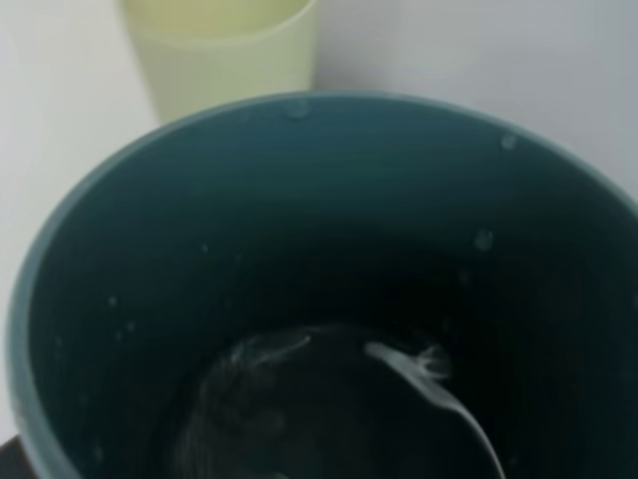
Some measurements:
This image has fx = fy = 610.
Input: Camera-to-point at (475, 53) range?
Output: Roughly 37.3 centimeters from the viewpoint.
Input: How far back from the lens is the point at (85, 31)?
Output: Maybe 39.5 centimeters.
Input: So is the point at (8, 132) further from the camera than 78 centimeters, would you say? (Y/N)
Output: N
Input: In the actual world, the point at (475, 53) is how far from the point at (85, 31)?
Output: It's about 24.7 centimeters.
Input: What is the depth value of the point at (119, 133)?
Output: Approximately 32.9 centimeters.
